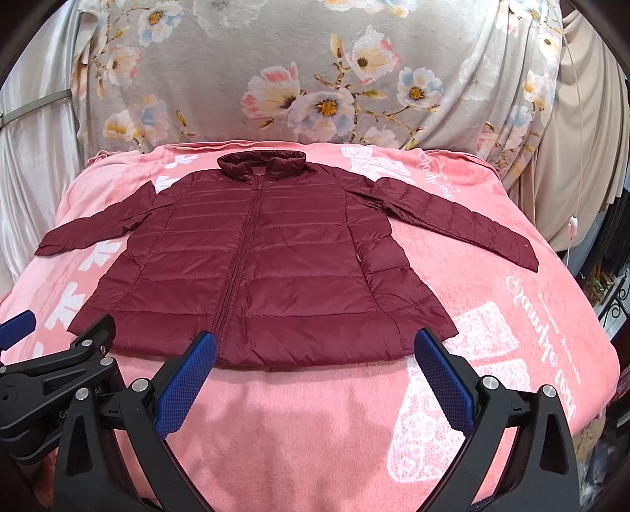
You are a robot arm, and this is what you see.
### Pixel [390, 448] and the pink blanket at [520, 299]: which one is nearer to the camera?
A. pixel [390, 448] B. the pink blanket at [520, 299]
A

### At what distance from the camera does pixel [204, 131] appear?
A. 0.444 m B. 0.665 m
B

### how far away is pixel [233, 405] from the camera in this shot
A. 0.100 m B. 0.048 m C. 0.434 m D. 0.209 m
D

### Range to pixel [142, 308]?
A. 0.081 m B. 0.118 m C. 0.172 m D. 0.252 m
D

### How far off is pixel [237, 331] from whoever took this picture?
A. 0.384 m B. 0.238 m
B

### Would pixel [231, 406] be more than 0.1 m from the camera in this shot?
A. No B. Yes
B

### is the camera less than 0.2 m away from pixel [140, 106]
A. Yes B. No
B

